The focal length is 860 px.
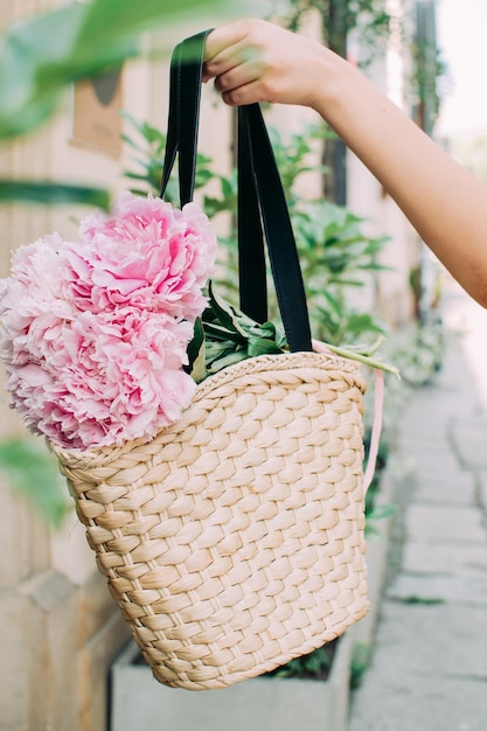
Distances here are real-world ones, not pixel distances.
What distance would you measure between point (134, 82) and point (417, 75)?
2.38 metres

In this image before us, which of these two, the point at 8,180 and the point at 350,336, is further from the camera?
the point at 350,336

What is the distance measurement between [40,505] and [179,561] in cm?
72

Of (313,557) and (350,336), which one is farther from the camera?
(350,336)

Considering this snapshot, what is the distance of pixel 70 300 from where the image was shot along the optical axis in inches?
36.3

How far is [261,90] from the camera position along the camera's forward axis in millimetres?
1124

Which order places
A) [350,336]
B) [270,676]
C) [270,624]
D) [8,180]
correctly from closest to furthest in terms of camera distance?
1. [8,180]
2. [270,624]
3. [270,676]
4. [350,336]

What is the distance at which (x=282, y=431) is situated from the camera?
1.08 metres

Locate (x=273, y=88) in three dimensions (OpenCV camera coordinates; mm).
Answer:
(40, -364, 1126)

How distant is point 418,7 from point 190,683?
1287 cm

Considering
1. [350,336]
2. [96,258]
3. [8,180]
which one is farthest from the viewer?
[350,336]

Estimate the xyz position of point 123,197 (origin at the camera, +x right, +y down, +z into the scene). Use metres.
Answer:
(-0.13, -0.18, 0.94)

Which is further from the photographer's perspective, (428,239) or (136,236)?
(428,239)

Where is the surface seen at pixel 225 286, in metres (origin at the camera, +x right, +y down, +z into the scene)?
(-0.05, -0.24, 2.56)

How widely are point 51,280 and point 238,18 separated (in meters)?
0.66

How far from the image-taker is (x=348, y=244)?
2549mm

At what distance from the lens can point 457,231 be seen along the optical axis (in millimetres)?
1178

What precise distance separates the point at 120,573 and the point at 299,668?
153 cm

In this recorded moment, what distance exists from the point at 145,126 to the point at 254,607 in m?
1.42

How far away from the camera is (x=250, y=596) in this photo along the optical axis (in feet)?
3.51

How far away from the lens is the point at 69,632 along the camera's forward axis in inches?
85.7

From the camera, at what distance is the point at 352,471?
1.19m

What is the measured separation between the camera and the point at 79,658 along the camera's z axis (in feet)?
7.34
